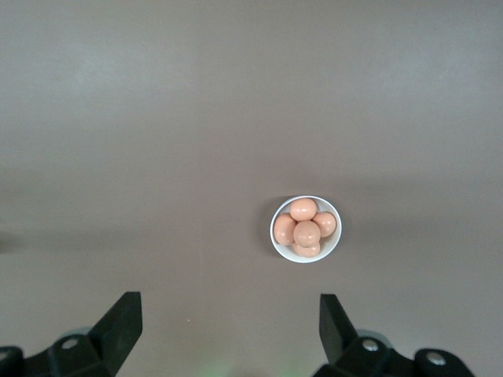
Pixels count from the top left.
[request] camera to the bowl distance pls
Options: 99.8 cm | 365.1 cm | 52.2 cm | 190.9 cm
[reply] 52.2 cm
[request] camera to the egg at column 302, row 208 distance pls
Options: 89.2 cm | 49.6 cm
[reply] 49.6 cm
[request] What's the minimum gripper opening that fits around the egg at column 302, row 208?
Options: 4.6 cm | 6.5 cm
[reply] 4.6 cm
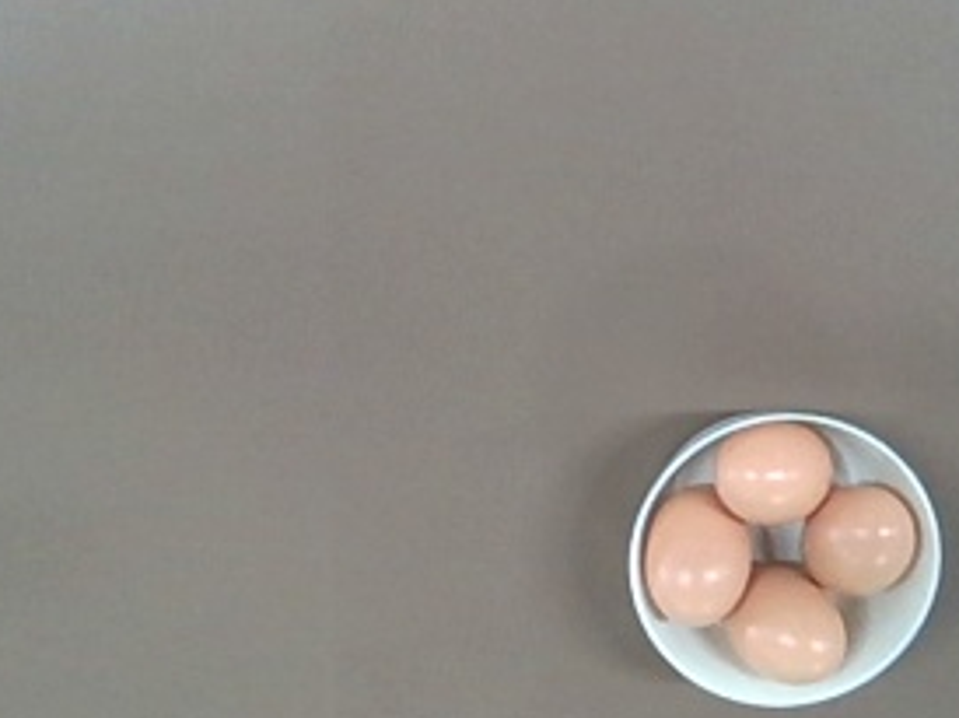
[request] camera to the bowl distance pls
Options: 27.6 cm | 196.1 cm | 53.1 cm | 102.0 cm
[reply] 53.1 cm
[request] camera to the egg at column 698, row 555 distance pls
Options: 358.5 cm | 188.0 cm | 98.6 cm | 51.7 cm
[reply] 51.7 cm
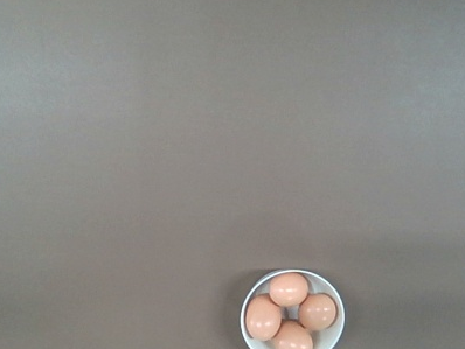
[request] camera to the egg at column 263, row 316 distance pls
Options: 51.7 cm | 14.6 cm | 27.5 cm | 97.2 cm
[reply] 51.7 cm
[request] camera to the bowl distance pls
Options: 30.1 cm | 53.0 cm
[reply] 53.0 cm
